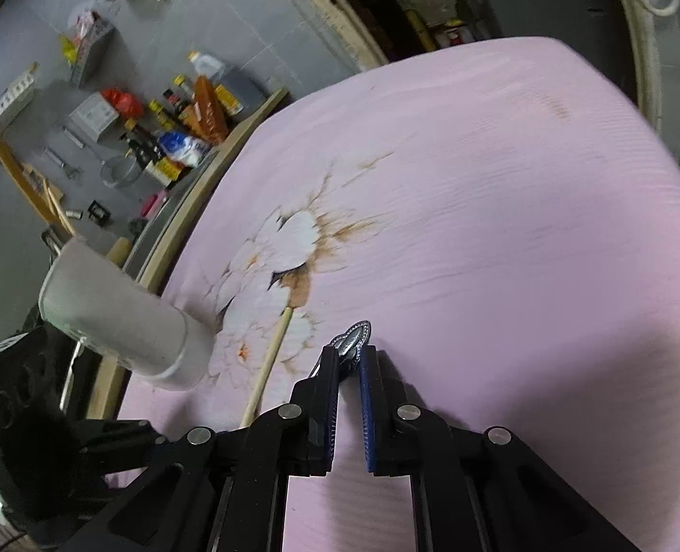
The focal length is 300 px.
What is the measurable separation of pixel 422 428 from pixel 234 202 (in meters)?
0.310

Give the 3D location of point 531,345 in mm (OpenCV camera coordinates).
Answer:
(65, 24, 83)

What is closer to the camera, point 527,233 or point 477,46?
point 527,233

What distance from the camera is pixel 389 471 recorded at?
0.062 meters

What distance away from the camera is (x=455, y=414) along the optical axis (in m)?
0.088

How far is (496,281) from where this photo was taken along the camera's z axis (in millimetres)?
103

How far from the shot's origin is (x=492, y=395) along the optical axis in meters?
0.083

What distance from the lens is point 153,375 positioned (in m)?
0.183

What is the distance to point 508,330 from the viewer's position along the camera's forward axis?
91mm

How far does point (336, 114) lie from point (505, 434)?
0.309m

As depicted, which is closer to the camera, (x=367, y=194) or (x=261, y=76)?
(x=367, y=194)

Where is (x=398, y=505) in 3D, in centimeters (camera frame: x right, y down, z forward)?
(2.0, 8.2, 8.0)

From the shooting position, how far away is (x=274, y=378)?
146 mm

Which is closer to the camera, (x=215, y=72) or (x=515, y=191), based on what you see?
(x=515, y=191)

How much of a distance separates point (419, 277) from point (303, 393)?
7.1cm

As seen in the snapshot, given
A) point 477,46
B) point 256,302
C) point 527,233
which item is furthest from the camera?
point 477,46

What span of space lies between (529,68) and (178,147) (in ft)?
2.733

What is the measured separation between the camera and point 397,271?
137 millimetres

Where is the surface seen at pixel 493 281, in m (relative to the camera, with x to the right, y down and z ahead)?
(0.060, 0.002, 0.104)

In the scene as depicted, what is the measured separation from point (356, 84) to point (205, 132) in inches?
21.61

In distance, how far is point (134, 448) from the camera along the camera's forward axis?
0.121 meters

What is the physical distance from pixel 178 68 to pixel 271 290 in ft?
2.888

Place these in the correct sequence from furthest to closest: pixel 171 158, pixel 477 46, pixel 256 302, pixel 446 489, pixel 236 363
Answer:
1. pixel 171 158
2. pixel 477 46
3. pixel 256 302
4. pixel 236 363
5. pixel 446 489
